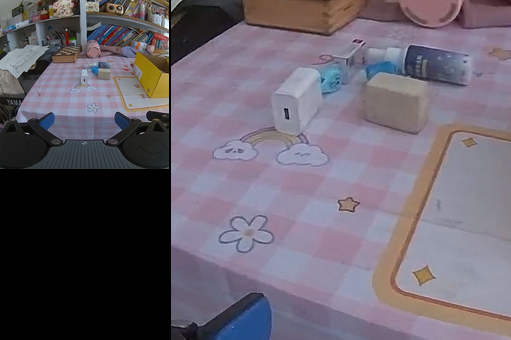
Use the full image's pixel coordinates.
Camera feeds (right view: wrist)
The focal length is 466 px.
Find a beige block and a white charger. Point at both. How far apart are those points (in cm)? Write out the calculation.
Beige block: at (396, 102), depth ~ 40.8 cm
White charger: at (297, 100), depth ~ 39.3 cm
Offset across the image ~ 8.6 cm
Depth offset = 40.8 - 39.3 = 1.5 cm
Total distance = sqrt(offset across the image**2 + depth offset**2) = sqrt(8.6**2 + 1.5**2) = 8.7 cm
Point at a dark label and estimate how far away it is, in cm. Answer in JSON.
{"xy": [431, 64], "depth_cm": 48.2}
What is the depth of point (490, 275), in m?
0.300
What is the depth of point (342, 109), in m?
0.450
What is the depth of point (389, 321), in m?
0.273
